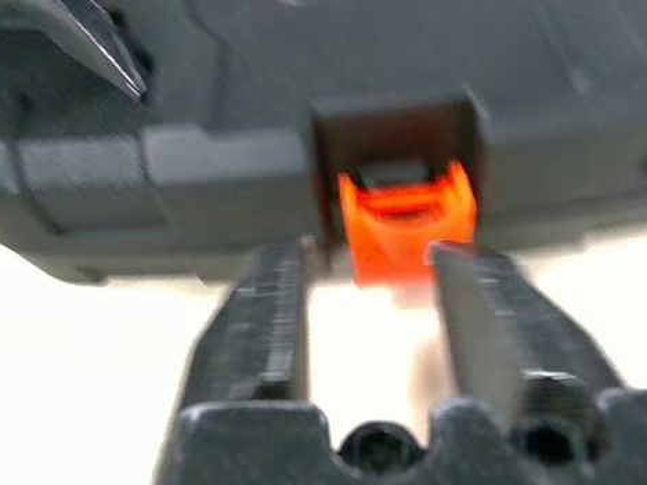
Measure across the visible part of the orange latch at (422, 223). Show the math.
Real size ≈ 3.2 cm
Endpoints: (346, 233), (474, 217)
Size in pixels = √((474 − 346)² + (233 − 217)²) = 129 px
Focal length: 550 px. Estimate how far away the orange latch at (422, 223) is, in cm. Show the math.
Distance from the camera = focal length × real size ÷ size in pixels = 550 × 3.2 ÷ 129 = 13.6 cm
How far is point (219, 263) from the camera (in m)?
0.15
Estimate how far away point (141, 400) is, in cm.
14.8
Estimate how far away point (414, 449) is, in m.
0.06
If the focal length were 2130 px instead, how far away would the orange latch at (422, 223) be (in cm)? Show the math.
Distance from the camera = focal length × real size ÷ size in pixels = 2130 × 3.2 ÷ 129 = 52.8 cm
